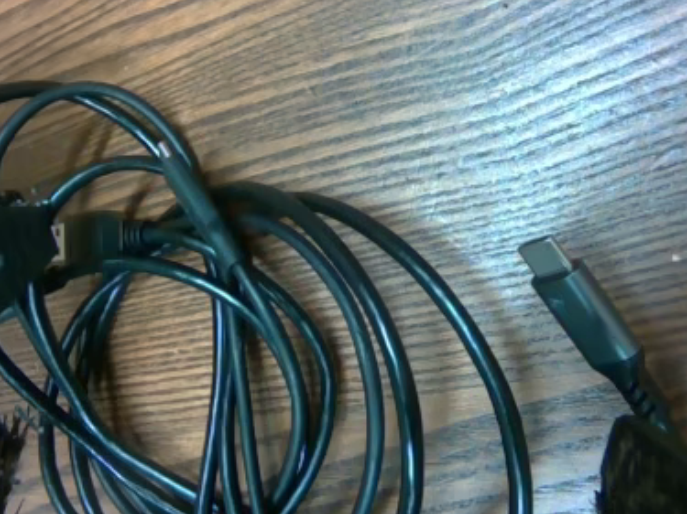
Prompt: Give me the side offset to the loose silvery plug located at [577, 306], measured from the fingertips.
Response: 5.4 cm to the right

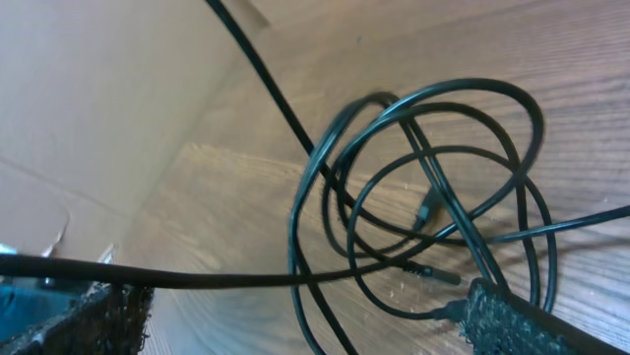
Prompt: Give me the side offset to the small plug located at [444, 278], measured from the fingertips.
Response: 9.4 cm to the right

